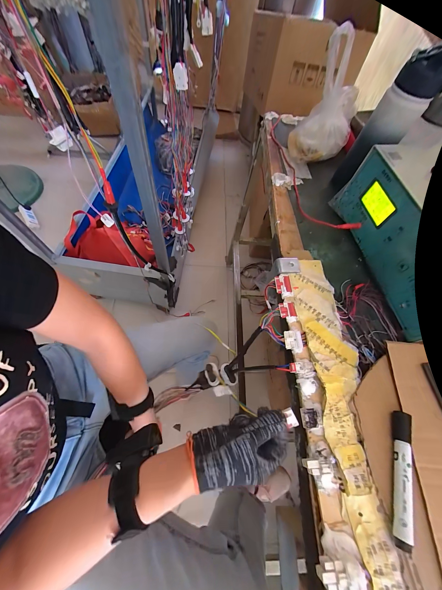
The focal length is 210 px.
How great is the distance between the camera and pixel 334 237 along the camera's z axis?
0.445 metres

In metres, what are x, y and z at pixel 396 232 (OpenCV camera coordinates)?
(0.285, -0.102, 0.349)

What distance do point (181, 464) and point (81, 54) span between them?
2079mm

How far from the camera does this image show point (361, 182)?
407 millimetres

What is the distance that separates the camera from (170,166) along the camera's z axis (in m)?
1.397

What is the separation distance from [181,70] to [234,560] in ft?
2.468

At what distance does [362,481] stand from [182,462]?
0.688ft

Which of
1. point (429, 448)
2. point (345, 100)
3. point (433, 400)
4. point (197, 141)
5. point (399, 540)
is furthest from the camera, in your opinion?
point (197, 141)

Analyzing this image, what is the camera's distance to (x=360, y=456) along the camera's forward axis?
0.854ft

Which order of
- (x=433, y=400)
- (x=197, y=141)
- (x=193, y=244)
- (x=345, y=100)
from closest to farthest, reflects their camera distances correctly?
(x=433, y=400) → (x=345, y=100) → (x=193, y=244) → (x=197, y=141)

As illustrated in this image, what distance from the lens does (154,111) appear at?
1.543 meters

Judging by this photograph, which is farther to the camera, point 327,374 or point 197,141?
point 197,141

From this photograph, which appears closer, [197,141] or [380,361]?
[380,361]

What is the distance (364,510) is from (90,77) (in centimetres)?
223.2

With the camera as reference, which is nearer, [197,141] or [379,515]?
[379,515]

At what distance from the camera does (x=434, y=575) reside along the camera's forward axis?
0.721 feet

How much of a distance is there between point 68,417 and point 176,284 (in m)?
0.744

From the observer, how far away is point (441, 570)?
22.3 centimetres

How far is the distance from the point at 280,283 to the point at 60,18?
1.848 meters

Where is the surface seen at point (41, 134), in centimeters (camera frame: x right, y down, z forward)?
(-130.9, -116.5, 156.5)

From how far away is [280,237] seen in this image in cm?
43.8

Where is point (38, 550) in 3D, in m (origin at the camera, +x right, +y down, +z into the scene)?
(-0.186, 0.259, 0.218)

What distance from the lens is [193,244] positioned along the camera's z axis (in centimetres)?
132.1
